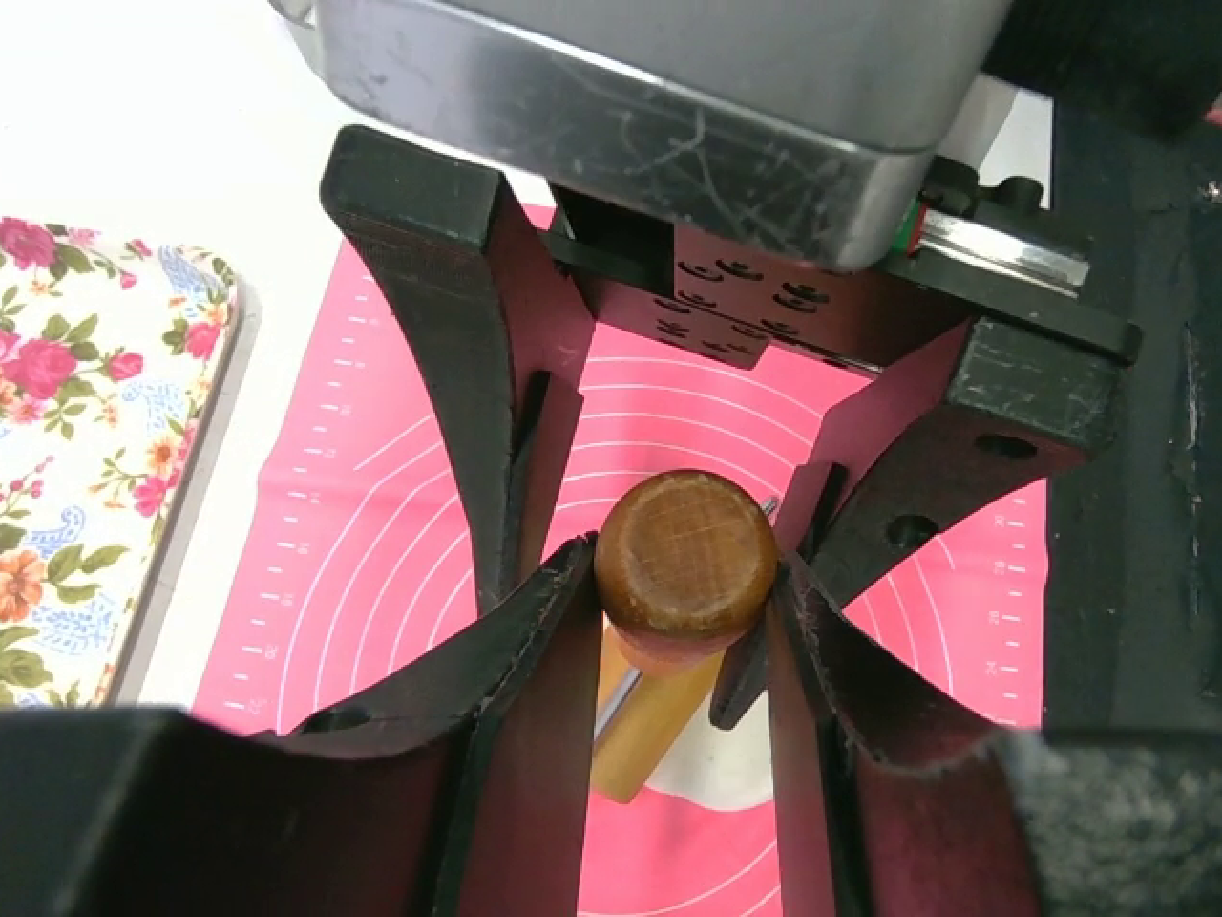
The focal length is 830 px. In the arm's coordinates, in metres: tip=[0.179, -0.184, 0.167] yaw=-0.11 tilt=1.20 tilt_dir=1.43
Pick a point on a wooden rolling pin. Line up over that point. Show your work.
Wooden rolling pin: pixel (688, 543)
Going straight down, the gripper lands at: (686, 562)
Gap right in the picture: about -0.001 m
Gap up in the picture: about -0.003 m
Picture right, in the arm's axes = (cos(yaw), sin(yaw)) = (cos(-0.11), sin(-0.11)) = (0.994, -0.110)
Picture up, in the arm's axes = (-sin(yaw), cos(yaw)) = (0.110, 0.994)
Move = gap right * picture right + gap up * picture up = -0.001 * (0.994, -0.110) + (-0.003) * (0.110, 0.994) = (-0.001, -0.003) m
Target = tip + move = (0.179, -0.184) + (-0.001, -0.003) = (0.178, -0.187) m
Distance to move = sqrt((-0.001)^2 + (-0.003)^2) = 0.003 m
Lined up before the move (within 0.02 m)? 0.003 < 0.02, so yes
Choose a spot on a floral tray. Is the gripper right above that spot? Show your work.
Floral tray: pixel (75, 323)
Going straight down, the gripper lands at: (686, 562)
Gap right in the picture: about -0.237 m
Gap up in the picture: about 0.120 m
Picture right, in the arm's axes = (cos(yaw), sin(yaw)) = (cos(-0.11), sin(-0.11)) = (0.994, -0.110)
Picture up, in the arm's axes = (-sin(yaw), cos(yaw)) = (0.110, 0.994)
Move = gap right * picture right + gap up * picture up = -0.237 * (0.994, -0.110) + 0.120 * (0.110, 0.994) = (-0.222, 0.145) m
Target = tip + move = (0.179, -0.184) + (-0.222, 0.145) = (-0.043, -0.039) m
Distance to move = sqrt((-0.222)^2 + 0.145^2) = 0.265 m
Lined up (within 0.02 m)? 0.265 >= 0.02, so no
